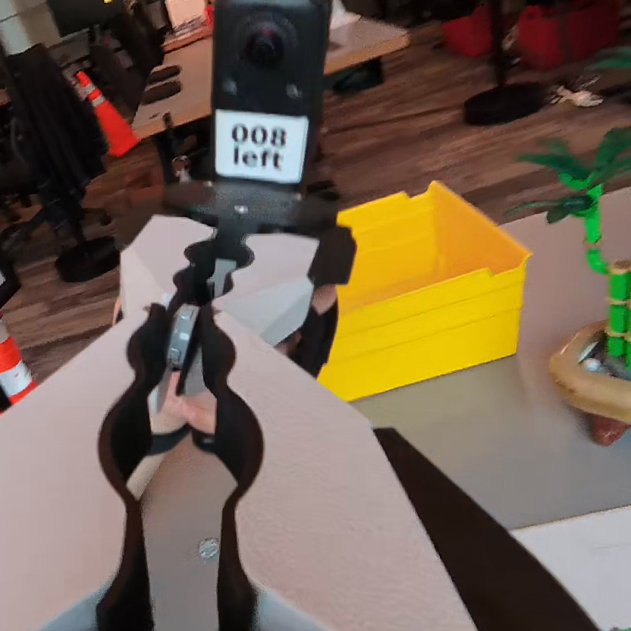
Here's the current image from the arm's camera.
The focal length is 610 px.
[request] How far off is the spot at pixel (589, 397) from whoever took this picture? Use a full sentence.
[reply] Seen from the camera, the spot at pixel (589, 397) lies at a depth of 0.465 m.
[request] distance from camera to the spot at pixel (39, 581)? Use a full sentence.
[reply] Seen from the camera, the spot at pixel (39, 581) lies at a depth of 0.064 m.
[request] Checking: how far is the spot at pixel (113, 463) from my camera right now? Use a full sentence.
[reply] From where the picture was taken, the spot at pixel (113, 463) is about 0.086 m away.
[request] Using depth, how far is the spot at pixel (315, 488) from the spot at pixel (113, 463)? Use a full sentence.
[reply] The segment joining the spot at pixel (315, 488) and the spot at pixel (113, 463) has a length of 0.030 m.
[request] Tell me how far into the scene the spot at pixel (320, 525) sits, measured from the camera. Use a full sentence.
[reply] The z-distance from the camera to the spot at pixel (320, 525) is 0.079 m.
